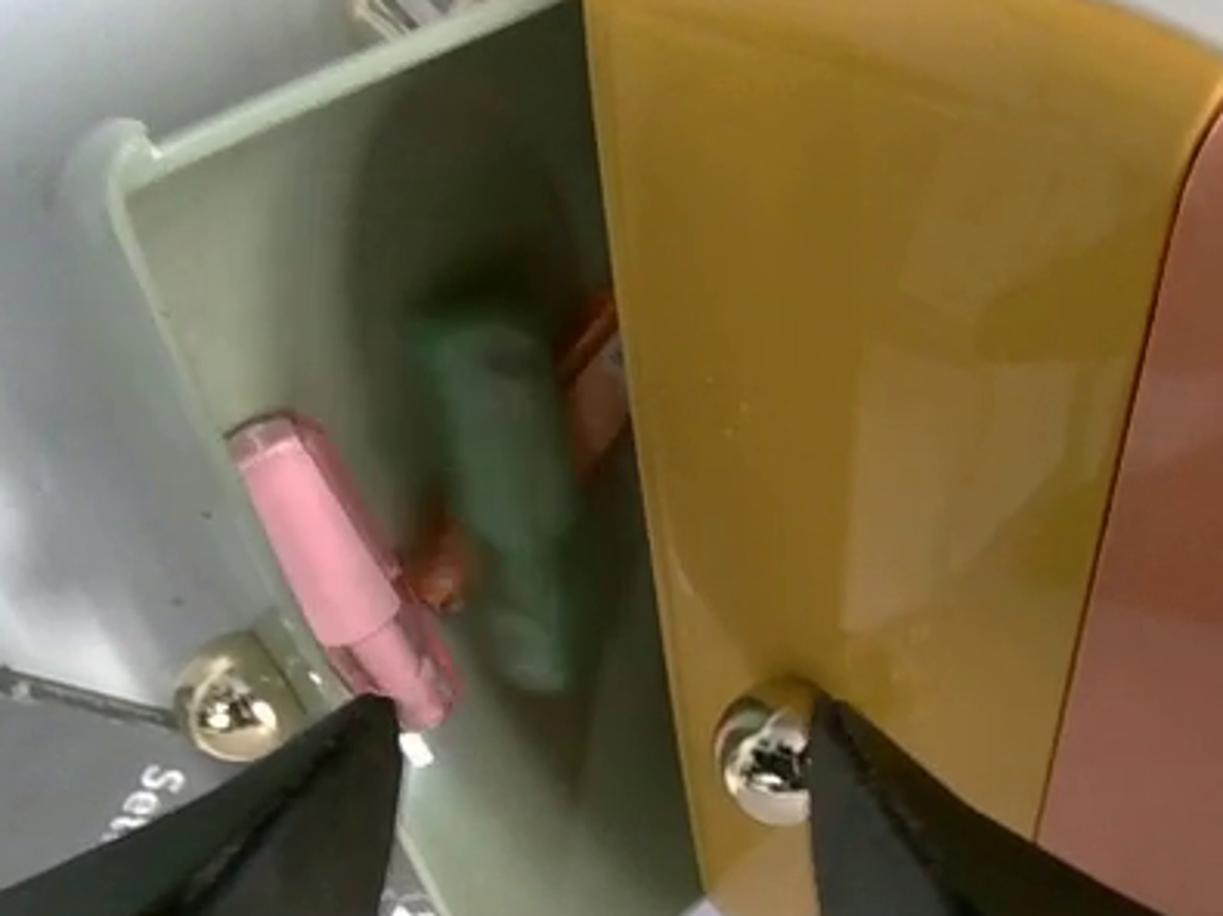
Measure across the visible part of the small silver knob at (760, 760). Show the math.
Actual span ≈ 2.1 cm
Edges: (758, 821), (763, 691)
Span in pixels = √((763 − 758)² + (821 − 691)²) = 130 px
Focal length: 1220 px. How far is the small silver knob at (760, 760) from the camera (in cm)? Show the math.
Depth = focal length × actual span ÷ span in pixels = 1220 × 2.1 ÷ 130 = 19.7 cm
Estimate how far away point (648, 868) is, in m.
0.290
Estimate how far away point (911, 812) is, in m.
0.103
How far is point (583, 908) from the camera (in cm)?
28.6
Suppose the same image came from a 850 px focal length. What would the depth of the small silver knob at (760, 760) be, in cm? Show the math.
Depth = focal length × actual span ÷ span in pixels = 850 × 2.1 ÷ 130 = 13.7 cm
